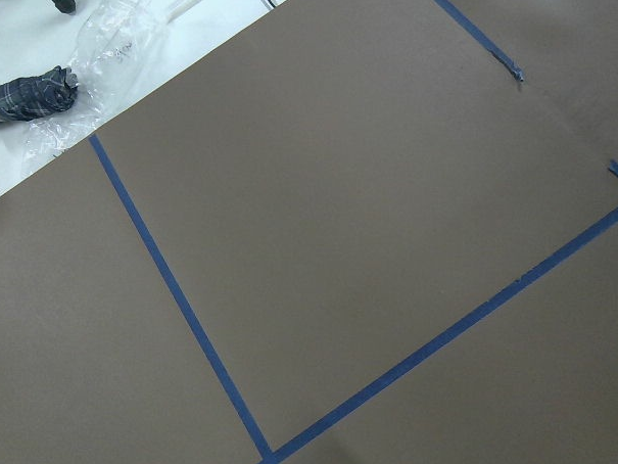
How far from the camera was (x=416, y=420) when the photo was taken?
1.305 ft

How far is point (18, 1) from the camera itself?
0.76 meters

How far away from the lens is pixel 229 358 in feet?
1.45

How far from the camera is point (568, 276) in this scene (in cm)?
40.6

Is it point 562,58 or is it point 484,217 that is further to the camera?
point 562,58

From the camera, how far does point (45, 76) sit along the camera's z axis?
2.131 ft

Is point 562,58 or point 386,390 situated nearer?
point 386,390

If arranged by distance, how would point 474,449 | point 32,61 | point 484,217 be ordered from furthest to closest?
point 32,61 → point 484,217 → point 474,449

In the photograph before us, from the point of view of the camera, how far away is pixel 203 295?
0.46 meters

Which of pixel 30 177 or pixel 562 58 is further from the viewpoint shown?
pixel 30 177

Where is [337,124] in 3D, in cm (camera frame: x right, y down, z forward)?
(2.9, -11.1, 48.8)

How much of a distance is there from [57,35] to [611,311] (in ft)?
2.64

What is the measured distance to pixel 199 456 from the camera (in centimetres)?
42.2

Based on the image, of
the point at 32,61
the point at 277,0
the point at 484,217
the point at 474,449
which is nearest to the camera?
the point at 474,449

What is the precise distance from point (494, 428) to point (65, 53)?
744 millimetres

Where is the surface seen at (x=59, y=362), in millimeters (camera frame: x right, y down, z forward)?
(-246, 129, 472)

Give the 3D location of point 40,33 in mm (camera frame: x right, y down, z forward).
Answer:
(-414, -306, 734)

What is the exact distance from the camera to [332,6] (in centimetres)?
53.0

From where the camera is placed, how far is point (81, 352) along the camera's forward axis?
0.47 m

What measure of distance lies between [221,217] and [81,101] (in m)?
0.32

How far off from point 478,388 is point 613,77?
321 millimetres

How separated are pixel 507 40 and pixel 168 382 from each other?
0.47m

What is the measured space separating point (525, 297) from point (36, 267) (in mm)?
486
